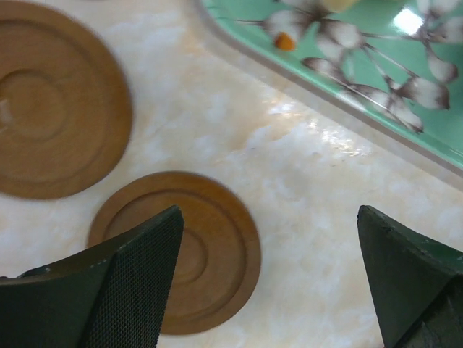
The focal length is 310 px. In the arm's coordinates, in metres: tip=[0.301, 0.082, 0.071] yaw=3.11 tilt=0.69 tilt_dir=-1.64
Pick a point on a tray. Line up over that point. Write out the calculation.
Tray: pixel (385, 56)
Where the gripper would land: (267, 188)
Error right in the image ≈ 0.073 m
Error up in the image ≈ 0.083 m
Image right, in the arm's axes = (cos(yaw), sin(yaw)) = (cos(3.11), sin(3.11)) = (-1.000, 0.032)
Image up, in the arm's axes = (-sin(yaw), cos(yaw)) = (-0.032, -1.000)
Move = error right × image right + error up × image up = 0.073 × (-1.000, 0.032) + 0.083 × (-0.032, -1.000) = (-0.076, -0.081) m
New position = tip + move = (0.301, 0.082) + (-0.076, -0.081) = (0.225, 0.001) m
Distance to move = √((-0.076)² + (-0.081)²) = 0.111 m
Lined up to begin with (within 0.02 m)? 0.111 ≥ 0.02, so no
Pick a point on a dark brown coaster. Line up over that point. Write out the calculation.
Dark brown coaster: pixel (218, 261)
Where the gripper would land: (267, 188)
Error right in the image ≈ -0.032 m
Error up in the image ≈ -0.048 m
Image right, in the arm's axes = (cos(yaw), sin(yaw)) = (cos(3.11), sin(3.11)) = (-1.000, 0.032)
Image up, in the arm's axes = (-sin(yaw), cos(yaw)) = (-0.032, -1.000)
Move = error right × image right + error up × image up = -0.032 × (-1.000, 0.032) + (-0.048) × (-0.032, -1.000) = (0.034, 0.047) m
New position = tip + move = (0.301, 0.082) + (0.034, 0.047) = (0.335, 0.129) m
Distance to move = √(0.034² + 0.047²) = 0.058 m
Lined up to begin with (within 0.02 m)? 0.058 ≥ 0.02, so no
